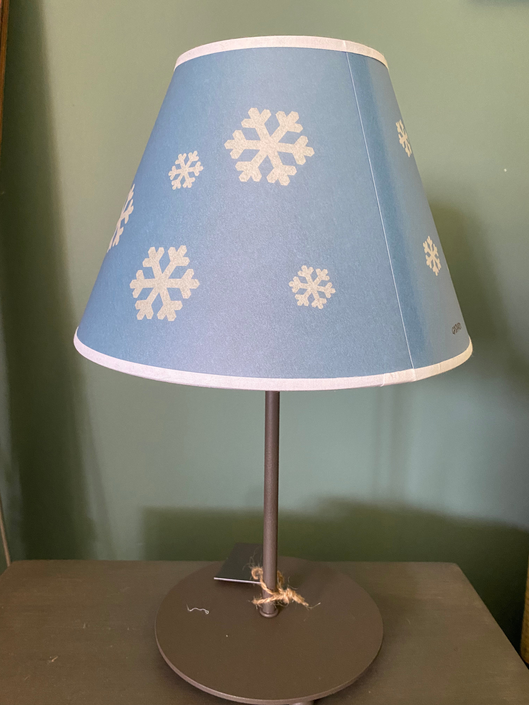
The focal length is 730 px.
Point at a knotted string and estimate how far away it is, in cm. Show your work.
Location: (278, 591)
Endpoints: (252, 577), (307, 606)
Size in the image = sqrt((307 - 252)**2 + (606 - 577)**2) = 62 px
True size ~ 5.7 cm
Distance = focal length * true size / size in the image = 730 * 5.7 / 62 = 67.1 cm
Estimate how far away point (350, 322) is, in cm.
44.5
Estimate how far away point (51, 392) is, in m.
0.886
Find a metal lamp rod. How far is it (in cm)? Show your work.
Location: (270, 498)
Endpoints: (270, 616), (272, 392)
Size in the image = sqrt((272 - 270)**2 + (616 - 392)**2) = 224 px
True size ~ 19.2 cm
Distance = focal length * true size / size in the image = 730 * 19.2 / 224 = 62.6 cm
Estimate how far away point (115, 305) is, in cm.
48.9
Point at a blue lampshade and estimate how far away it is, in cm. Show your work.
Location: (278, 231)
Endpoints: (247, 386), (314, 39)
Size in the image = sqrt((314 - 247)**2 + (386 - 39)**2) = 353 px
True size ~ 22.2 cm
Distance = focal length * true size / size in the image = 730 * 22.2 / 353 = 45.9 cm
